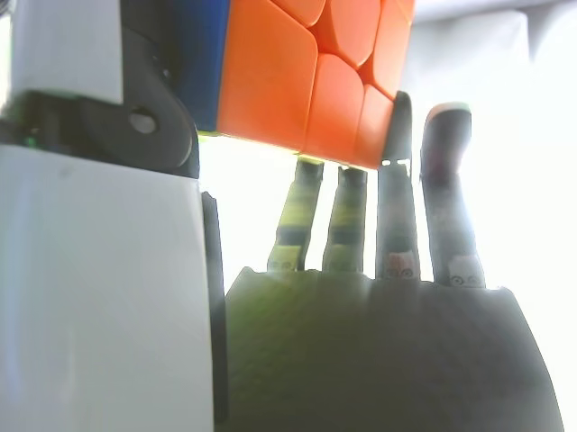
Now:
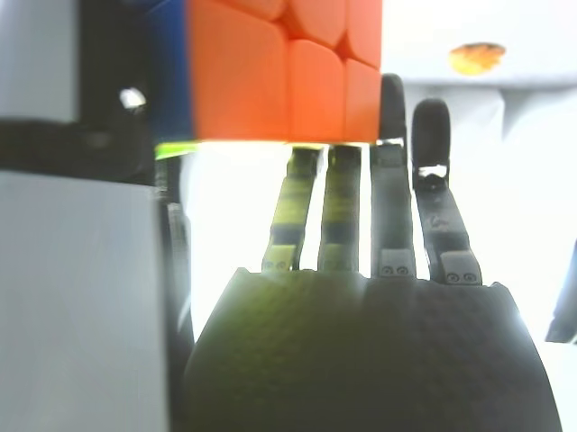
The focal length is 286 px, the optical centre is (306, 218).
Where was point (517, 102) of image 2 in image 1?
[535, 22]
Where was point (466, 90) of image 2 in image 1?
[477, 21]
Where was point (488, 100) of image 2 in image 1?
[502, 26]
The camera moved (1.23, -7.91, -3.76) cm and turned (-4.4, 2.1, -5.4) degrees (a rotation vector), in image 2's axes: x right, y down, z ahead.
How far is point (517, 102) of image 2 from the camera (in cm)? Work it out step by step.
In image 1: (535, 22)
Lens distortion: too large to triangulate
Estimated depth ~ 33.6 cm
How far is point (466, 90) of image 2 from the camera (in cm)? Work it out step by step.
In image 1: (477, 21)
Lens distortion: too large to triangulate
Estimated depth ~ 35.7 cm
